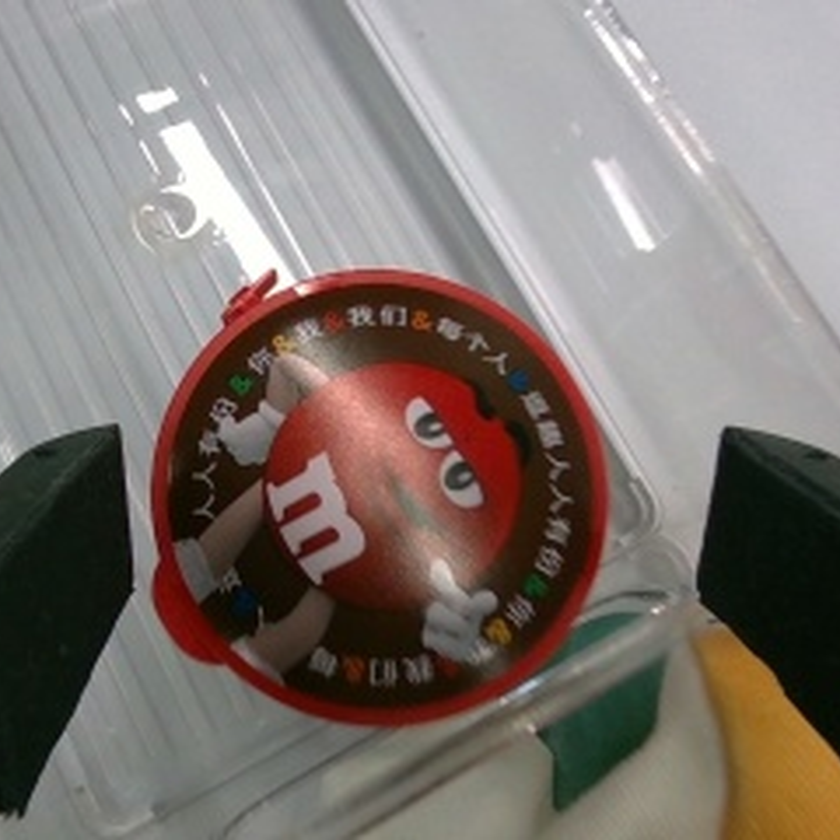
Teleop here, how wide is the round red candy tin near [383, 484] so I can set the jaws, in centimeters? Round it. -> 6
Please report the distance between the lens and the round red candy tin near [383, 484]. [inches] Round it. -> 4
